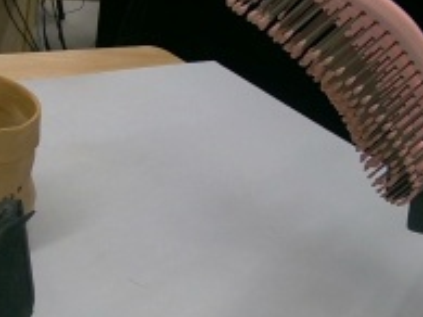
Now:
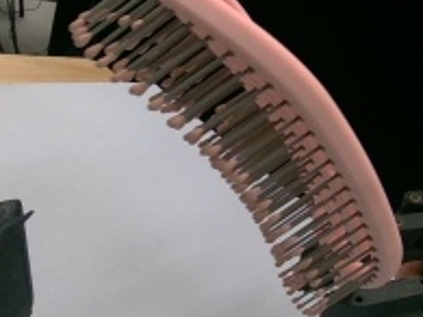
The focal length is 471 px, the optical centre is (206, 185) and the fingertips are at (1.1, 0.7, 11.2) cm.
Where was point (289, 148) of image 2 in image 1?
[385, 70]
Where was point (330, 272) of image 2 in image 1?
[416, 172]
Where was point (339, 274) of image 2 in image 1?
[422, 174]
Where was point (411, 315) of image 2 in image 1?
out of view
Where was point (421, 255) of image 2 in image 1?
out of view
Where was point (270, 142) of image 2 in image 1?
[369, 69]
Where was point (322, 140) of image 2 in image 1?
[413, 56]
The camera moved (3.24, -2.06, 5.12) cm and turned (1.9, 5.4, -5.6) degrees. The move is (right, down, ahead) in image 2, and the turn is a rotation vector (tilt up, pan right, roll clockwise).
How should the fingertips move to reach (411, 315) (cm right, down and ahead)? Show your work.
Same point in image 1: out of view, so can't triangulate
Estimated depth: about 16.7 cm
Right of the camera = (x - centre x) * depth / focal length = (411 - 206) * 16.7 / 471 = 7.3 cm
Down from the camera = (y - centre y) * depth / focal length = (315 - 185) * 16.7 / 471 = 4.6 cm
From the fingertips = (right, down, depth) - fingertips = (7.3, 4.6, 16.7) - (1.1, 0.7, 11.2) = (6.2, 3.9, 5.5) cm
Between the fingers? no
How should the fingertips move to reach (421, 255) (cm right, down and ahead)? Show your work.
Same point in image 1: out of view, so can't triangulate
Estimated depth: about 20.6 cm
Right of the camera = (x - centre x) * depth / focal length = (421 - 206) * 20.6 / 471 = 9.4 cm
Down from the camera = (y - centre y) * depth / focal length = (255 - 185) * 20.6 / 471 = 3.1 cm
From the fingertips = (right, down, depth) - fingertips = (9.4, 3.1, 20.6) - (1.1, 0.7, 11.2) = (8.3, 2.4, 9.4) cm
Between the fingers? no
